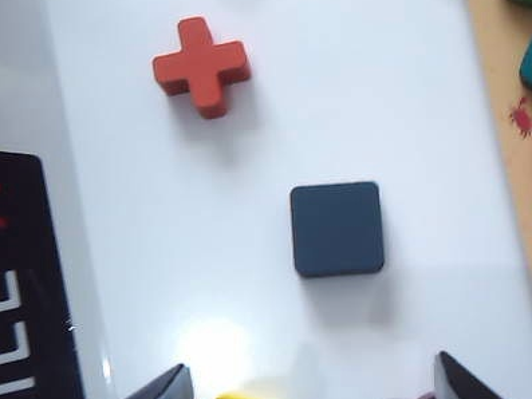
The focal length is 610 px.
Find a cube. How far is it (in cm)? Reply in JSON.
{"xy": [337, 230], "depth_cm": 23.3}
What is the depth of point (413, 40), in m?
0.252
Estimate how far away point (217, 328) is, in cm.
24.3
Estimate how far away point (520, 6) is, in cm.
24.1
